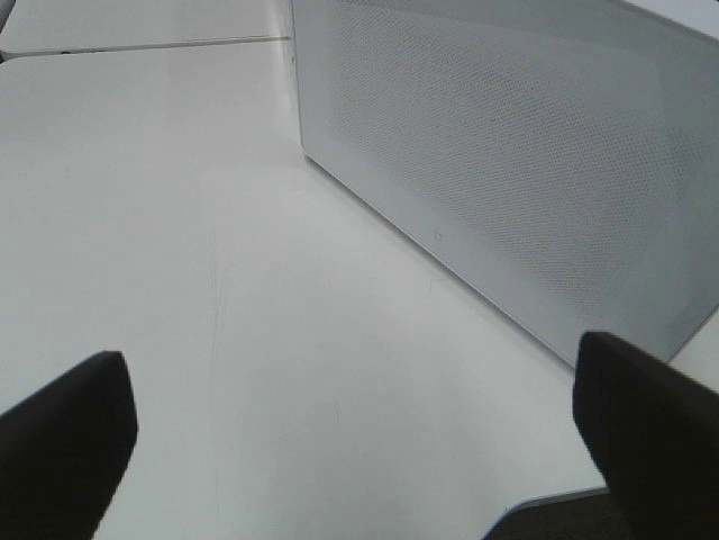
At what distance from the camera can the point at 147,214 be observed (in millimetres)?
502

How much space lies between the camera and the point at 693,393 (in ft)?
0.299

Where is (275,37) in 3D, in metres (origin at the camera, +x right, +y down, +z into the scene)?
(-0.102, -0.259, 0.697)

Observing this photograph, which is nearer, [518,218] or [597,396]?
[597,396]

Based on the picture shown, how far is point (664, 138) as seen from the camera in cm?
25.8

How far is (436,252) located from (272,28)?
0.419m

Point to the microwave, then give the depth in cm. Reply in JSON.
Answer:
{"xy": [507, 169], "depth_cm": 34.4}

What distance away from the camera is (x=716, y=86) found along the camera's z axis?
23.0cm

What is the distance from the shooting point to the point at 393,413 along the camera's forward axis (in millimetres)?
379

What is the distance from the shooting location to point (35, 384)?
15.52 inches

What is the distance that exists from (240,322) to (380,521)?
0.174 m

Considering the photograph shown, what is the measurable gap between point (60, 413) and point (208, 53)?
650mm

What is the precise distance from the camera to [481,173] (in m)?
0.364

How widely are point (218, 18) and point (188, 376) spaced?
51.4 cm

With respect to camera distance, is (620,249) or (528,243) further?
(528,243)

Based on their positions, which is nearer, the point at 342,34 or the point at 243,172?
the point at 342,34

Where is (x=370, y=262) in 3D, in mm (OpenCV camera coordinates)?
(11, 15, 464)

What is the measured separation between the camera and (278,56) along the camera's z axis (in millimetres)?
668
